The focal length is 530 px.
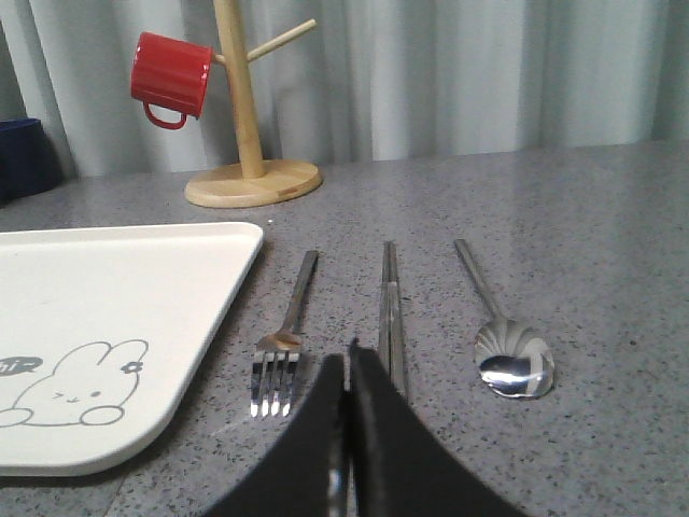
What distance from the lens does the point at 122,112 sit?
26.64 inches

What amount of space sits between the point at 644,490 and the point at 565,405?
1.92 inches

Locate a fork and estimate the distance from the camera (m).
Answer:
(285, 330), 0.309 m

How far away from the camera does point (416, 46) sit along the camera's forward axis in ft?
1.988

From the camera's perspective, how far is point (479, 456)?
0.712ft

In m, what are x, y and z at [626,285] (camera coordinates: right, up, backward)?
(0.177, -0.025, -0.332)

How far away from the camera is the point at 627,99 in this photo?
2.021 feet

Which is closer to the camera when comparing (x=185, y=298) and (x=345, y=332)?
(x=345, y=332)

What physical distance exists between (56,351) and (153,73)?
28.8cm

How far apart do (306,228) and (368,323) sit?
16.9 centimetres

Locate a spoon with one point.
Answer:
(501, 334)

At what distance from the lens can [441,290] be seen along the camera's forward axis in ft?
1.133

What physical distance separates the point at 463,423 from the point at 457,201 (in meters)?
0.292

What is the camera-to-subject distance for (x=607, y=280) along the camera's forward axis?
1.119 ft

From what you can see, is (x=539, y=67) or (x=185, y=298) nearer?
(x=185, y=298)

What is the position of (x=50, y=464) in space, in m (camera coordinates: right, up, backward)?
(-0.115, -0.086, -0.211)

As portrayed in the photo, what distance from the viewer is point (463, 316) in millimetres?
315

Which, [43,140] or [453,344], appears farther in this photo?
[43,140]

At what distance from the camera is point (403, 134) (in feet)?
2.114
